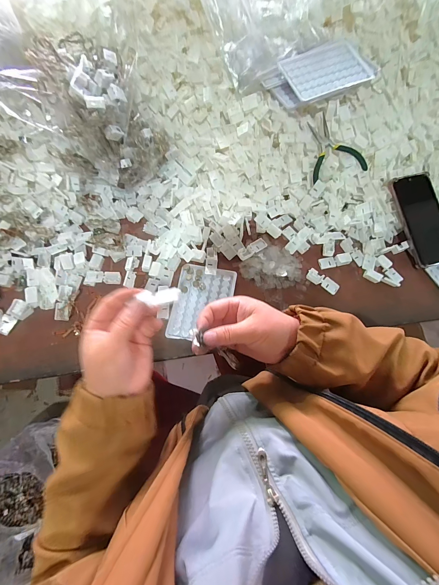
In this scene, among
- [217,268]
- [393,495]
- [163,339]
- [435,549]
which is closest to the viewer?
[435,549]

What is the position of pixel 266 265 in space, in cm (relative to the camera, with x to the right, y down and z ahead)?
(8.2, -4.7, 46.5)

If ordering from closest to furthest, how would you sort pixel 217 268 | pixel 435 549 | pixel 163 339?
pixel 435 549 < pixel 163 339 < pixel 217 268

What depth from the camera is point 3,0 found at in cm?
43.9

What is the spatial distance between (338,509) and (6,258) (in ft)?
1.81

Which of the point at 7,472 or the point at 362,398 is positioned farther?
the point at 7,472

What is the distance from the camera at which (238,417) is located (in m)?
0.35

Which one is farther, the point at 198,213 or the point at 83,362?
the point at 198,213

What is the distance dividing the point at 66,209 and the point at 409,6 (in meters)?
0.73

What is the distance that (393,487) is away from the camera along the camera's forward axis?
0.608 ft

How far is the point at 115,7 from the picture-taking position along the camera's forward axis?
1.493 feet

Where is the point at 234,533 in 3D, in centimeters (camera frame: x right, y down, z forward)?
(1.1, 18.0, 19.9)

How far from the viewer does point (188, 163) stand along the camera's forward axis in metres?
0.52

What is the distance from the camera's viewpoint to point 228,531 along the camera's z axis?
201mm

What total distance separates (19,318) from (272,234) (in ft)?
1.44

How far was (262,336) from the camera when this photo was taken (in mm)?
285

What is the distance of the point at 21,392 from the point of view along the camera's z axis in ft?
3.57

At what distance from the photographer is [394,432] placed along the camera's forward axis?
0.20 meters

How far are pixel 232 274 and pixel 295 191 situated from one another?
0.674 feet

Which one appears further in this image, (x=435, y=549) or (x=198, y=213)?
(x=198, y=213)

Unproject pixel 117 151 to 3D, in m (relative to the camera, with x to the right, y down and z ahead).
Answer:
(-0.178, -0.247, 0.467)

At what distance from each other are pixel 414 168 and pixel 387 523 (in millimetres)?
569

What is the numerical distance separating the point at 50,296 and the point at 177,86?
458mm
